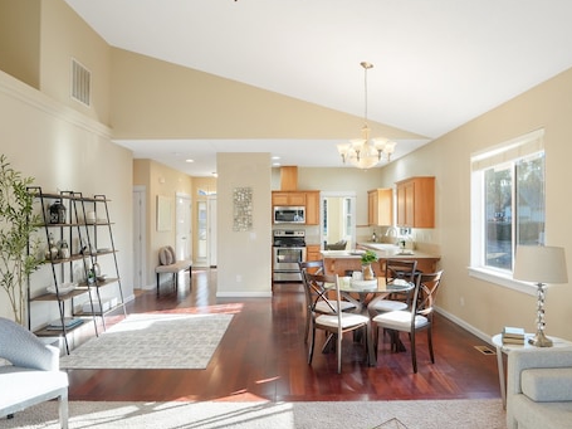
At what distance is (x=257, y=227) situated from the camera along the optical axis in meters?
6.80

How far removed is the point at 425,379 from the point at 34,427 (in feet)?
9.78

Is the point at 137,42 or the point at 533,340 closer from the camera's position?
the point at 533,340

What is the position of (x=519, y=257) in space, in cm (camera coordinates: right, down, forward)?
(165, 30, 273)

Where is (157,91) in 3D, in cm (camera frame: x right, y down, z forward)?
(-193, -185, 589)

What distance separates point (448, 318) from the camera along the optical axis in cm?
537

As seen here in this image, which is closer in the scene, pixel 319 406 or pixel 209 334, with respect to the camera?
pixel 319 406

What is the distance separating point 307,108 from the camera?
5.84m

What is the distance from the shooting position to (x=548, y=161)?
11.0ft

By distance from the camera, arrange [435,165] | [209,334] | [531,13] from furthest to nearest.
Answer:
[435,165]
[209,334]
[531,13]

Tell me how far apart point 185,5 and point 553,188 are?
387 centimetres

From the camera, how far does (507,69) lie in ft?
11.1

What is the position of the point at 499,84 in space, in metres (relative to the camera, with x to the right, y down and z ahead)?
(2.01, -1.22, 3.67)

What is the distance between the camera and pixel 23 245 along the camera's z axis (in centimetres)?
341

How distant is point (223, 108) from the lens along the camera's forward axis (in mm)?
5847

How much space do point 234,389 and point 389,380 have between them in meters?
1.32

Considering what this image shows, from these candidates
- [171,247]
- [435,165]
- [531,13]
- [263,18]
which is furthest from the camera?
[171,247]

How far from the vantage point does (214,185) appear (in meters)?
10.8

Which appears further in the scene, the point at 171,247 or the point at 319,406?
the point at 171,247

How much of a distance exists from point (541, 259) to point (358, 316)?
168 centimetres

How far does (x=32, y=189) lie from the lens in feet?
13.0

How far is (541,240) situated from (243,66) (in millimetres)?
4011

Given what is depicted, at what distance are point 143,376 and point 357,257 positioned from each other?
11.4 feet
